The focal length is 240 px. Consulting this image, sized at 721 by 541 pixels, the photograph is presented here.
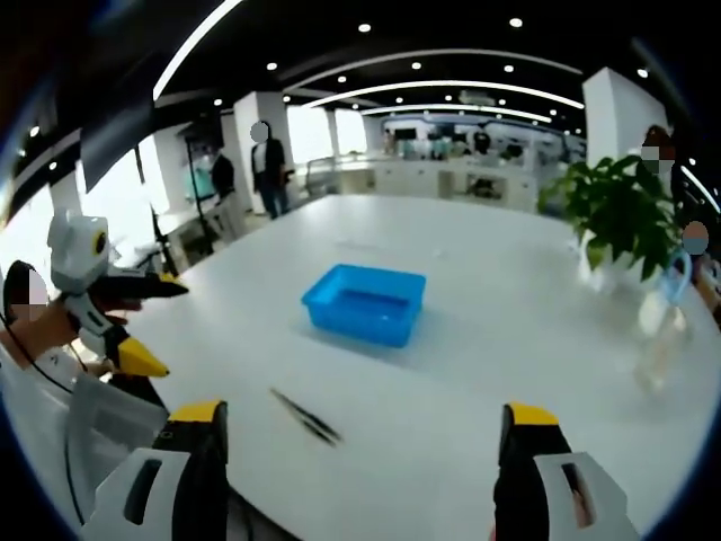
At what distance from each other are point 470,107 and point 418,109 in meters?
1.140

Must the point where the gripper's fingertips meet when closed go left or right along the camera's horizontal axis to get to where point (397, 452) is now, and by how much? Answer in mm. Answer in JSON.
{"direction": "right", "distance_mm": 31}

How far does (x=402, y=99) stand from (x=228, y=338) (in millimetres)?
5711

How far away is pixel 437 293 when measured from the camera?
1.394ft

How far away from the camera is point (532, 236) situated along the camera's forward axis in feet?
2.027

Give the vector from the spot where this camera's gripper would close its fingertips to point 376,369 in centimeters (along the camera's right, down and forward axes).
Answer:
(1.4, 4.5, 17.8)

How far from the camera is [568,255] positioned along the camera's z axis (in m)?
0.507

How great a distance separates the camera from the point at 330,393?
27.7 centimetres

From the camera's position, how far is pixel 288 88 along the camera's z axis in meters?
2.828

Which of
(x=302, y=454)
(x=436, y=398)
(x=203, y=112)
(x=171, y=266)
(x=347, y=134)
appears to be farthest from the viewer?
(x=347, y=134)

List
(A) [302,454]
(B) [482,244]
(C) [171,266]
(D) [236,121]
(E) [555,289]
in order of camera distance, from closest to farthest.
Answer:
1. (A) [302,454]
2. (E) [555,289]
3. (B) [482,244]
4. (C) [171,266]
5. (D) [236,121]

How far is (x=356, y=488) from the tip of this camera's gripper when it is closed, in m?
0.146

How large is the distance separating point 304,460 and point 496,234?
715 mm

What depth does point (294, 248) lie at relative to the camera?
0.653 meters

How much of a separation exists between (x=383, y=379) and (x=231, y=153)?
4187 millimetres

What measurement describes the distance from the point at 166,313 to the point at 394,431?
0.576 meters

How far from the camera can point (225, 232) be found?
2092mm

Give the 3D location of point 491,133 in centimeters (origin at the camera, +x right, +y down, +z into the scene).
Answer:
(246.3, -297.5, 340.9)

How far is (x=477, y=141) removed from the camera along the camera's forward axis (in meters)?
3.517

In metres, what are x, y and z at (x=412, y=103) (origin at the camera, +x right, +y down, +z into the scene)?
(1.081, -4.053, 4.014)

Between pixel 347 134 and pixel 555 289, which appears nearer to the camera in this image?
pixel 555 289

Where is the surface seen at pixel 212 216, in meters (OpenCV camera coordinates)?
(-1.443, -0.683, 1.892)

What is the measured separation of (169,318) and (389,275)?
51.6 centimetres

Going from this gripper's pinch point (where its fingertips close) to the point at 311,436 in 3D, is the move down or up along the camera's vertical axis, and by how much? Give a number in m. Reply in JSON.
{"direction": "down", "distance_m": 0.105}

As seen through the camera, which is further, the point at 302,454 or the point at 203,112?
the point at 203,112

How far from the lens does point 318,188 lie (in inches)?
98.10

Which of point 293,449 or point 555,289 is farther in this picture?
point 555,289
